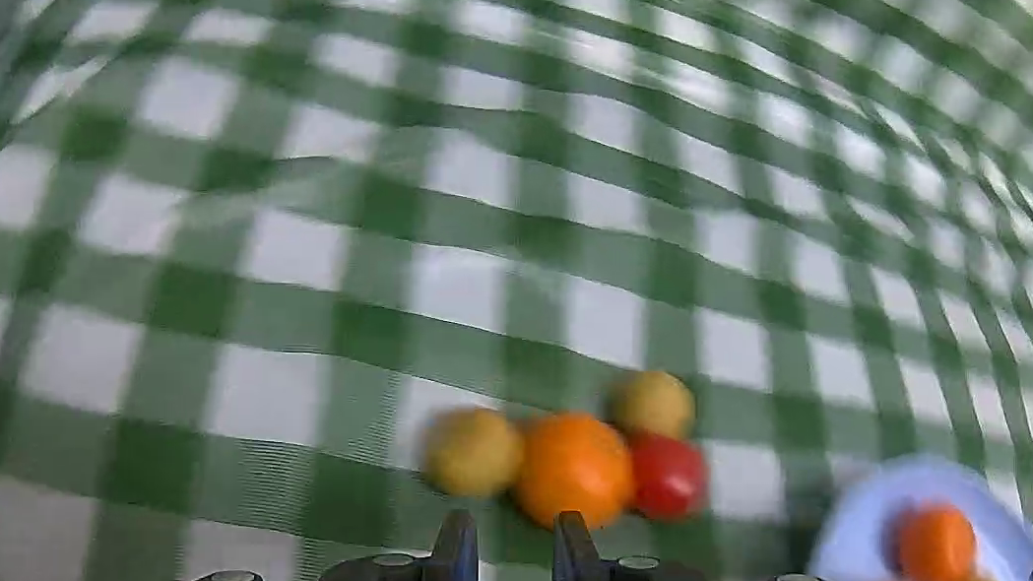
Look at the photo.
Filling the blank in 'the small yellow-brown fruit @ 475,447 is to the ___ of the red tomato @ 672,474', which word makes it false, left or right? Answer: right
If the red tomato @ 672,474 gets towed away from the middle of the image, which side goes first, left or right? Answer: right
